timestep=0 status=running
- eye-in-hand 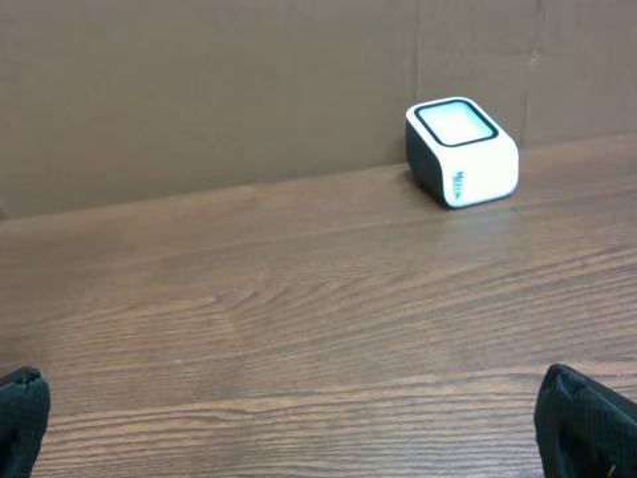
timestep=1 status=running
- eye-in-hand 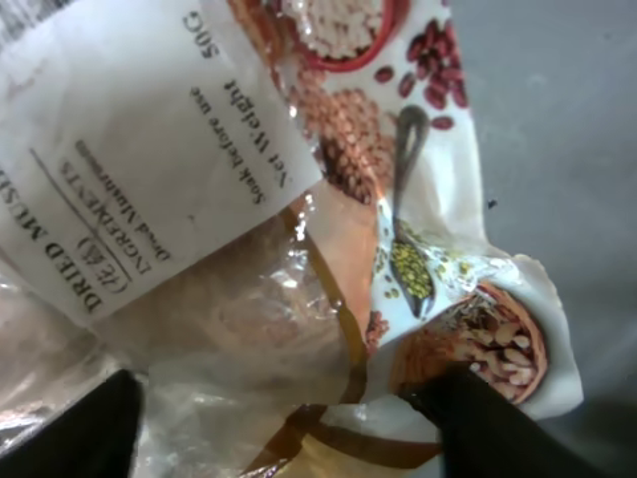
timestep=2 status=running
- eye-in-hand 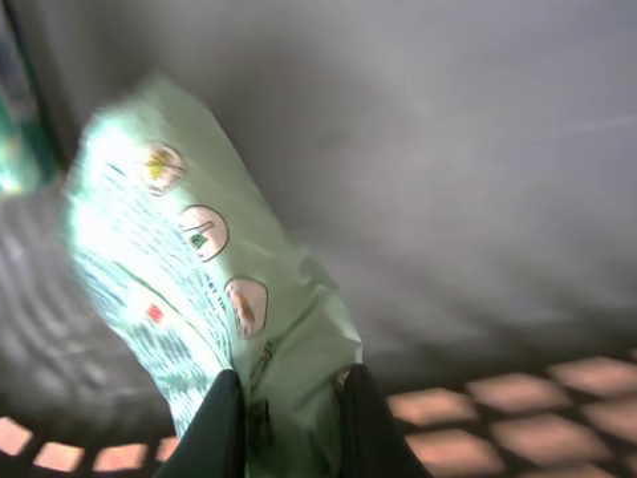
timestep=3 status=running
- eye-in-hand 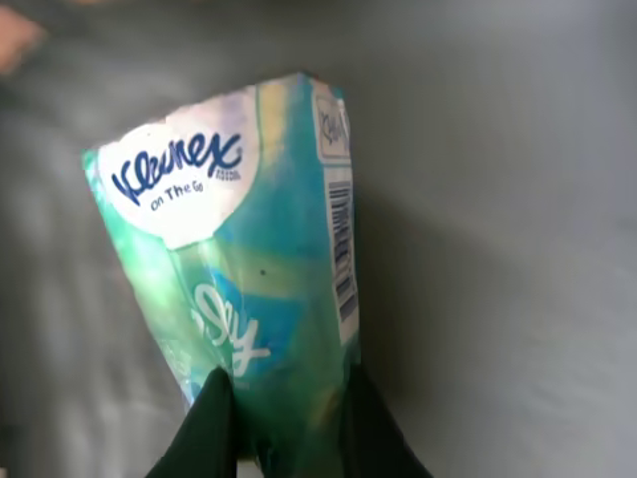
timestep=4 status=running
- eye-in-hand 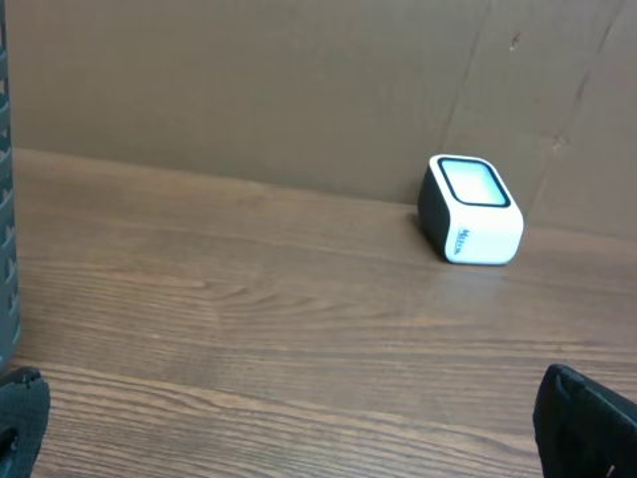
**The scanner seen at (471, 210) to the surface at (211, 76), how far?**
That's roughly 36.7 cm.

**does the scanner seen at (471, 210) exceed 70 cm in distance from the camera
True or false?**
False.

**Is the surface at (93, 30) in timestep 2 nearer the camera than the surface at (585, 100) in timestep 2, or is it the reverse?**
The closer one is the surface at (93, 30) in timestep 2.

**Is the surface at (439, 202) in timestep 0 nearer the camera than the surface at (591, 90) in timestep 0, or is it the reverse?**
Going with the surface at (439, 202) in timestep 0.

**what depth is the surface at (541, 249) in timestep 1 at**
Approximately 9.5 cm.

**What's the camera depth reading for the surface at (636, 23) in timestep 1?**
About 8.6 cm from the camera.

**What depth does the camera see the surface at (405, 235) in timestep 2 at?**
About 19.2 cm from the camera.

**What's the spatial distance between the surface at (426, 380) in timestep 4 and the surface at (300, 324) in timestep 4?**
10.9 cm or so.

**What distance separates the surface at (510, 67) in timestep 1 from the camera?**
Its depth is about 8.7 cm.

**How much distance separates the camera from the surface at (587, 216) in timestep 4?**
64.1 cm, roughly.

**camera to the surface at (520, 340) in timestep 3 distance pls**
Depth: 9.9 cm.

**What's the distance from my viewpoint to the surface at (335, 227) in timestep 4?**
It's about 53.5 cm away.

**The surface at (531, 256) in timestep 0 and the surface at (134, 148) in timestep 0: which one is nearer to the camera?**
The surface at (531, 256) in timestep 0 is closest.

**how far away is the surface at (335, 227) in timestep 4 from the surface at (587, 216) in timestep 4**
About 37.3 cm.

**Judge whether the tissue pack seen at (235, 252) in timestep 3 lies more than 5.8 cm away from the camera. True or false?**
True.

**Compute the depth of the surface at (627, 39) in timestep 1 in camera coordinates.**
I'd say 8.6 cm.

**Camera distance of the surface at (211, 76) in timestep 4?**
Looks like 56.2 cm.

